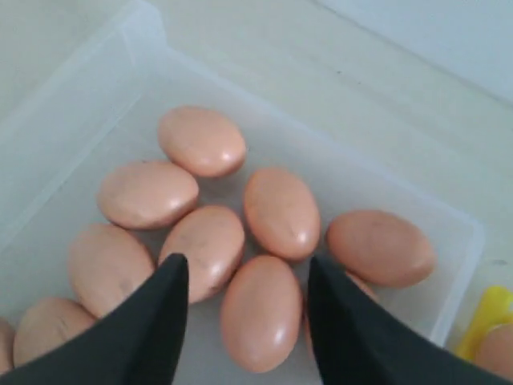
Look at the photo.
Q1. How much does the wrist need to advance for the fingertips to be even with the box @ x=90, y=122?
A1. 17.4 centimetres

